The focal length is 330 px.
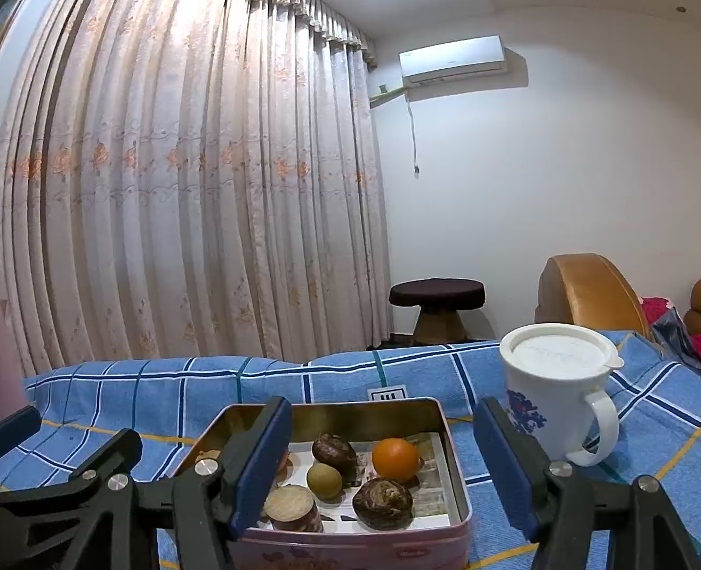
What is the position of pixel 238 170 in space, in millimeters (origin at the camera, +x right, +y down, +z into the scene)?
(-518, -529, 1383)

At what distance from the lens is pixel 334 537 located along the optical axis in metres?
0.128

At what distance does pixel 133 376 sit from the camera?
0.348 meters

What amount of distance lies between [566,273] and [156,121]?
5.716 ft

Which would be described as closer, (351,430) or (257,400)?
(351,430)

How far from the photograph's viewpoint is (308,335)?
1810mm

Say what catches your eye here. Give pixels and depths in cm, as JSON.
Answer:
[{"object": "small green-brown fruit", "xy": [325, 480], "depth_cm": 20.7}, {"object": "white lidded mug", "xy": [559, 391], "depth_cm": 17.9}, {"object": "dark stool", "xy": [435, 306], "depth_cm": 190.6}, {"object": "pink tin box", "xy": [355, 554], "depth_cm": 12.8}]

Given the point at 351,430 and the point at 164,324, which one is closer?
the point at 351,430

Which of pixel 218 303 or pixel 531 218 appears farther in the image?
pixel 531 218

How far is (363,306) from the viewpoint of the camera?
2.311 m

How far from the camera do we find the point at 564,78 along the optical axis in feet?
5.503

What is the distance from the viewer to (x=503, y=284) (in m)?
2.231

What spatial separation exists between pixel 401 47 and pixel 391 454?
2977 mm

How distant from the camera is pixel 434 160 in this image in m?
2.320

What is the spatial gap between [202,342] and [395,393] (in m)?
1.204

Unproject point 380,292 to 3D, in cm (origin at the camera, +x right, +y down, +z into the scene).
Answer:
(23.1, 6.1, 248.7)

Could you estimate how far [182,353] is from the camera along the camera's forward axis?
119.8 centimetres

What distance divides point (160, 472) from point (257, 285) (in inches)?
50.97
